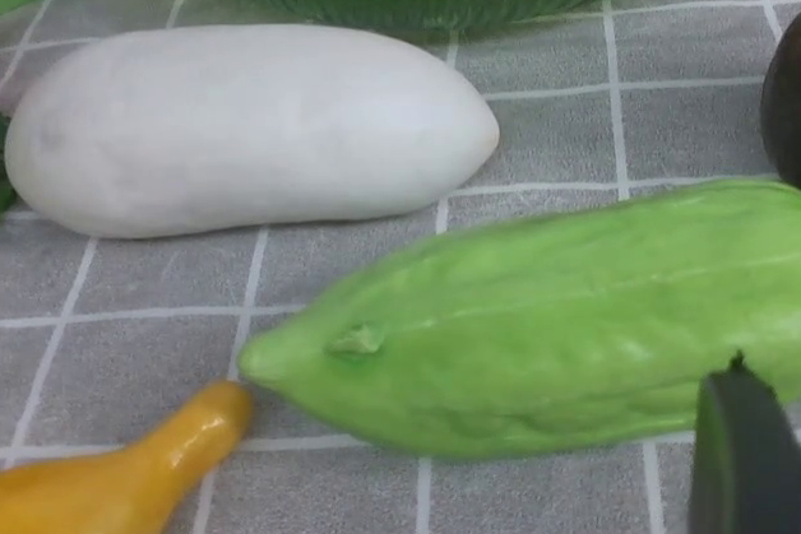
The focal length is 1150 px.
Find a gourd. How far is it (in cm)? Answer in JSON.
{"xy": [569, 324], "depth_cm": 22.6}
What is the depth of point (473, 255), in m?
0.24
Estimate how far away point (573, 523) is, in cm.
24.0
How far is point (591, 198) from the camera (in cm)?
30.7
